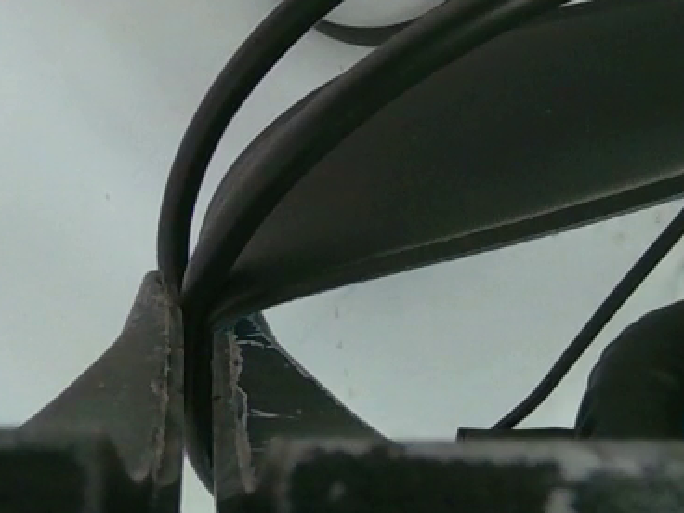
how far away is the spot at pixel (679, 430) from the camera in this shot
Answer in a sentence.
The depth at the spot at pixel (679, 430) is 22.2cm.
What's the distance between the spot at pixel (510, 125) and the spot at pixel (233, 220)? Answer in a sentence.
The estimated distance from the spot at pixel (233, 220) to the spot at pixel (510, 125) is 4.2cm.
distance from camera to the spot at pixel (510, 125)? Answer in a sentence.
The distance between the lens and the spot at pixel (510, 125) is 12.0cm.
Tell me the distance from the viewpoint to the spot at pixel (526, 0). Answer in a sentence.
The distance from the camera to the spot at pixel (526, 0) is 11.0cm.
